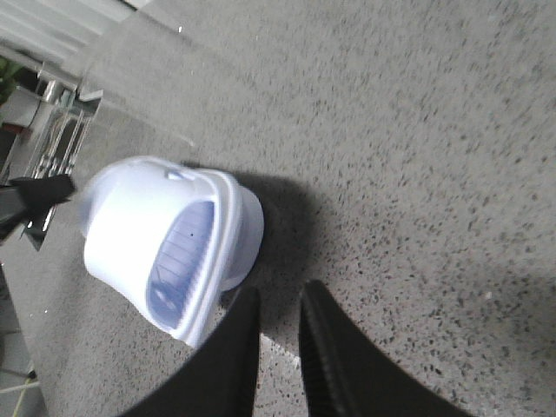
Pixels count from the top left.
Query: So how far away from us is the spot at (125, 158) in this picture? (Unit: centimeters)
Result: 62.1 cm
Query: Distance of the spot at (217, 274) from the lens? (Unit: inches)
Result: 9.3 in
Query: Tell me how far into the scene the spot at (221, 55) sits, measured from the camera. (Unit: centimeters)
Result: 48.6 cm
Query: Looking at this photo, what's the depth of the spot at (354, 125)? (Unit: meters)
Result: 0.281 m
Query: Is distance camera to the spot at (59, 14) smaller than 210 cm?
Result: yes
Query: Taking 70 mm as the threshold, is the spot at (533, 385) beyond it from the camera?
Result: yes
